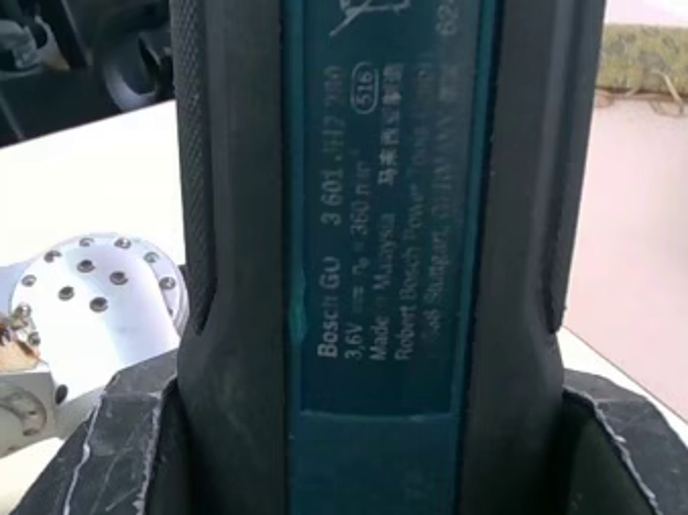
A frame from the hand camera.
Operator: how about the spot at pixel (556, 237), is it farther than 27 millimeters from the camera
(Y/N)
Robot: Y
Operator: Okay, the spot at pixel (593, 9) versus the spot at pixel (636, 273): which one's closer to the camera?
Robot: spot at pixel (593, 9)
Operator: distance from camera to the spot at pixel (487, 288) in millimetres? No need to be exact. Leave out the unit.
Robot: 65
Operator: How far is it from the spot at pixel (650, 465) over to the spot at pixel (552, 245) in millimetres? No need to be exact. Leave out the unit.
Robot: 20
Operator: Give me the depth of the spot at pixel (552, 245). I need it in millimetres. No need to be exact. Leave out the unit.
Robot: 66
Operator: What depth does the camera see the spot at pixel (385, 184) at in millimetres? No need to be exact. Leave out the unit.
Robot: 61
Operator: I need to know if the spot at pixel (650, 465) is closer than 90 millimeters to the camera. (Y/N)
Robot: Y
